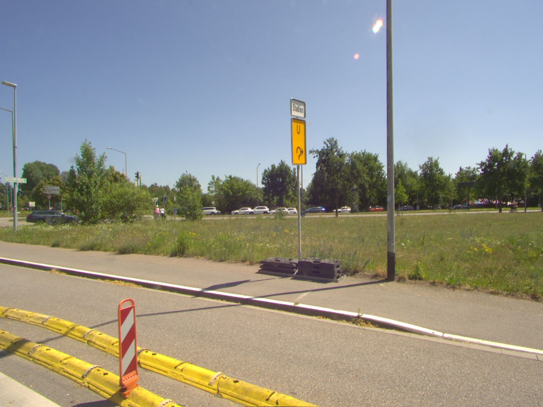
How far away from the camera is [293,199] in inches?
3126

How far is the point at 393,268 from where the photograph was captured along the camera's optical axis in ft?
20.8

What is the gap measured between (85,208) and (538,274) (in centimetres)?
2664

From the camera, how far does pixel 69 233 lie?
16006 millimetres

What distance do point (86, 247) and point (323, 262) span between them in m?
9.30

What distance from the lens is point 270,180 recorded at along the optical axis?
71.4 meters

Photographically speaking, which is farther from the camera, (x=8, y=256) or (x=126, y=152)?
(x=126, y=152)

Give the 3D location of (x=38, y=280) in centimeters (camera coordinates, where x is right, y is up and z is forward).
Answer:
(-520, -166, 751)

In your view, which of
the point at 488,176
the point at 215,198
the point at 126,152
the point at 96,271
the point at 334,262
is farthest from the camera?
the point at 215,198

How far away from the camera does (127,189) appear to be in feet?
85.2

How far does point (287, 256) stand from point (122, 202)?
68.7 ft

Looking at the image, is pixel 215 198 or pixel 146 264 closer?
pixel 146 264

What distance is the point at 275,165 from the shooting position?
69.2m

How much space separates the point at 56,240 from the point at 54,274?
5.90 m

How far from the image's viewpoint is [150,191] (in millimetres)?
28577

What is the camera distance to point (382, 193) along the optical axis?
77443mm

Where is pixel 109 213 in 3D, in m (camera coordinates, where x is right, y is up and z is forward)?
(-12.65, -0.76, 26.27)

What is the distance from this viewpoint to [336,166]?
44.2 metres

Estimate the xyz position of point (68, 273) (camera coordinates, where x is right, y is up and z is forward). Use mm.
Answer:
(-5061, -1671, 8381)

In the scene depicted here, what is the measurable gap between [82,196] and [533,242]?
25.4 meters

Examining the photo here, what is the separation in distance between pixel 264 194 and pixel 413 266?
64.6 m

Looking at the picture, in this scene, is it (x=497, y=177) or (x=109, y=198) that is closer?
(x=109, y=198)

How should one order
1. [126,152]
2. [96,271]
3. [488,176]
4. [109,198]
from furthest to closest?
[488,176]
[126,152]
[109,198]
[96,271]
